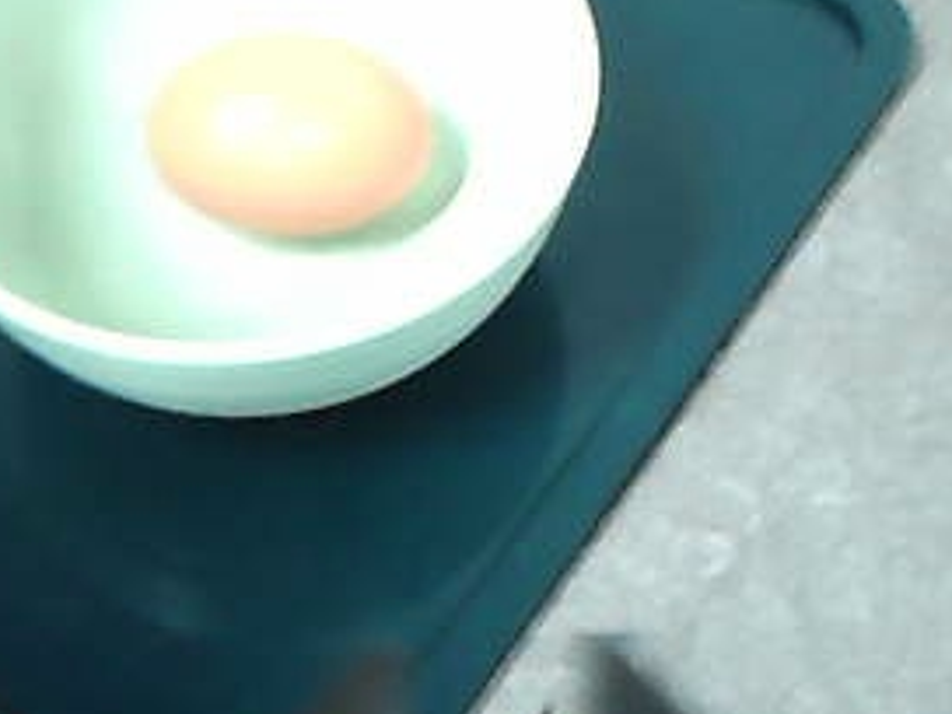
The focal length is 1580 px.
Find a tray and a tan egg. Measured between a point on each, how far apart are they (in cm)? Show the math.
Tray: pixel (82, 589), depth ≈ 30.4 cm
Tan egg: pixel (292, 134), depth ≈ 32.7 cm
Offset across the image ≈ 9.7 cm
Depth offset = 32.7 - 30.4 = 2.3 cm
Total distance = √(offset across the image² + depth offset²) = √(9.7² + 2.3²) = 10.0 cm
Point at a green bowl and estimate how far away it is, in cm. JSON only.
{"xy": [33, 54], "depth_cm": 32.9}
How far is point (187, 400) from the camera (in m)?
0.28
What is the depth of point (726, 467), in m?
0.32
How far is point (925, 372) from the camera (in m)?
0.34
